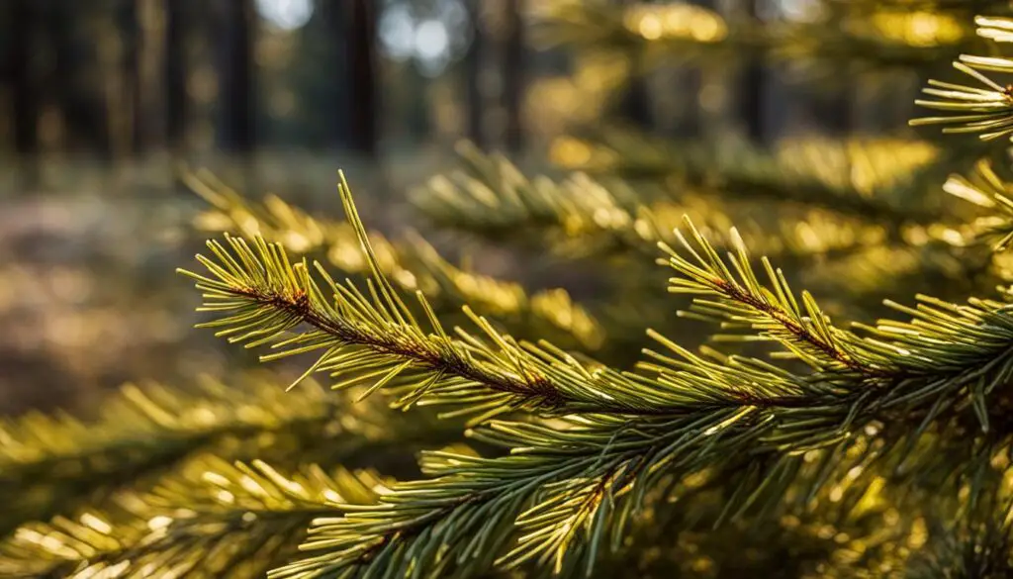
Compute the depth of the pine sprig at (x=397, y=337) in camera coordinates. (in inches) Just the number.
15.6
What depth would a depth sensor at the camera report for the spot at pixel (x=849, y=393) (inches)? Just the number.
15.6
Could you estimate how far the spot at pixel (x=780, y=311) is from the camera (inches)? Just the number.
15.5
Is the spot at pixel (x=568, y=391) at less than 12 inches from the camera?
no
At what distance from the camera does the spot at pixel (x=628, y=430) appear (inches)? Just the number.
15.7
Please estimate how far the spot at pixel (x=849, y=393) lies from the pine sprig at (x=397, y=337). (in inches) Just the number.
5.1
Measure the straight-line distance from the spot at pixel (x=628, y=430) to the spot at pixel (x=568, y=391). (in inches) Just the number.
0.8
